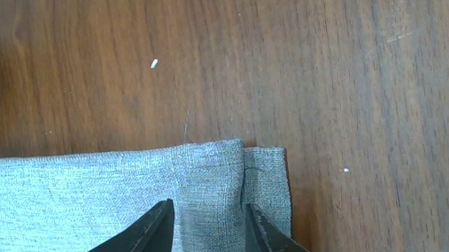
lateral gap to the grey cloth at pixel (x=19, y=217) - 4.2 inches left
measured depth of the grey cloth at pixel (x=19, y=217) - 7.4 inches
